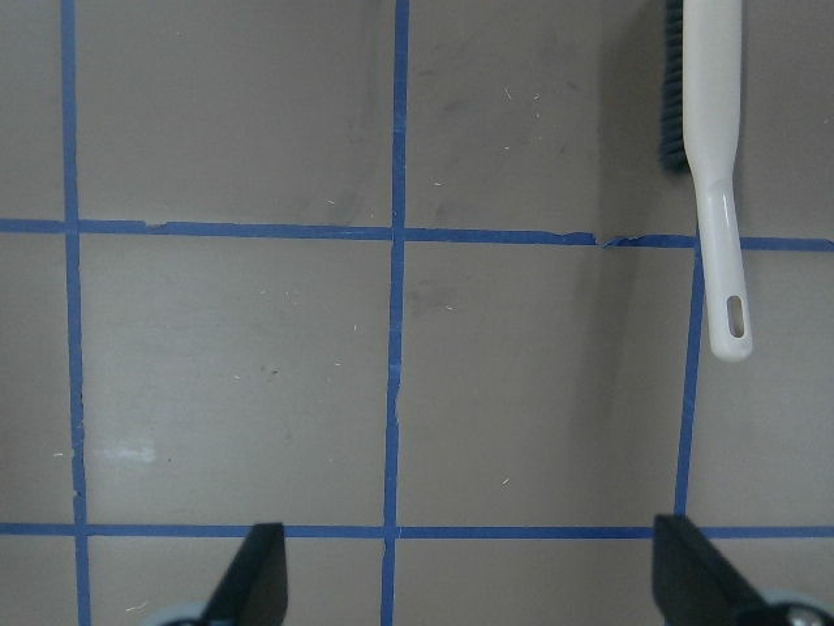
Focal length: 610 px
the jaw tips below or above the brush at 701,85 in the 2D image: below
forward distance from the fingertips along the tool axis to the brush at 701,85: 26.8 centimetres
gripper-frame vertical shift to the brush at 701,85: up: 18.6 centimetres
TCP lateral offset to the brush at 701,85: right: 17.6 centimetres
